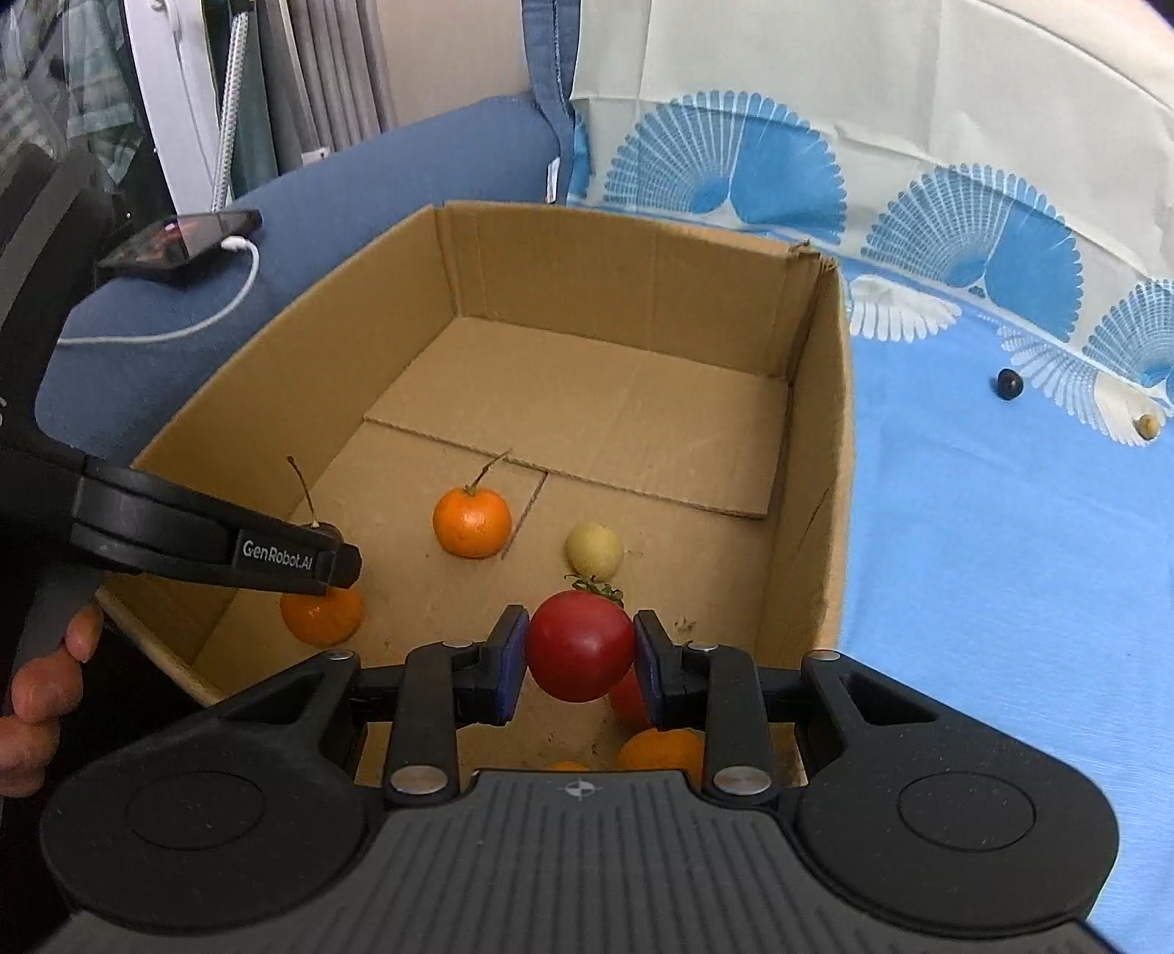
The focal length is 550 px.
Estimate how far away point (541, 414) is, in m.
0.349
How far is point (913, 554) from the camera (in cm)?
29.4
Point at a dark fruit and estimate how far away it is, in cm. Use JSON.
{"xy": [1009, 385], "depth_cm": 37.2}
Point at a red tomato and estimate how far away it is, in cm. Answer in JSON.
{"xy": [580, 641], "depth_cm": 12.8}
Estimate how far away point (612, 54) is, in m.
0.475
